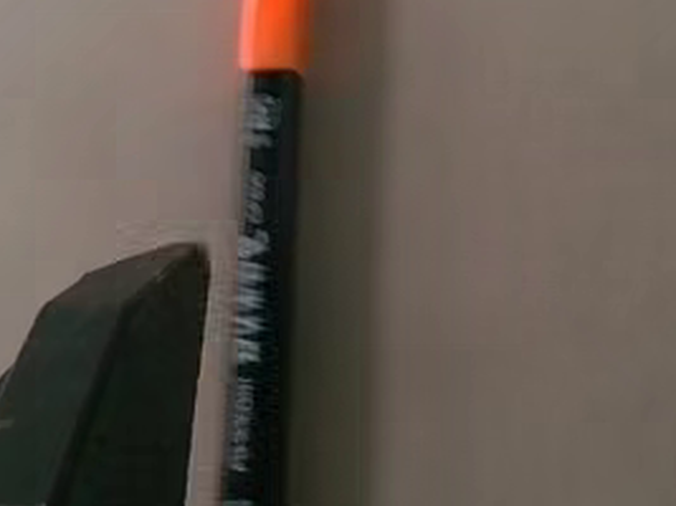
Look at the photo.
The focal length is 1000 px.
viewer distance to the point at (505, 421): 15.6cm.
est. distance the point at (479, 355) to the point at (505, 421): 1.1cm.
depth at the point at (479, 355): 16.0cm.
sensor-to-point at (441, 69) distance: 17.4cm.
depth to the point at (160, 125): 18.2cm.
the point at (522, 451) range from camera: 15.4cm.
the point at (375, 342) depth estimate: 16.5cm.
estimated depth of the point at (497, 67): 17.2cm.
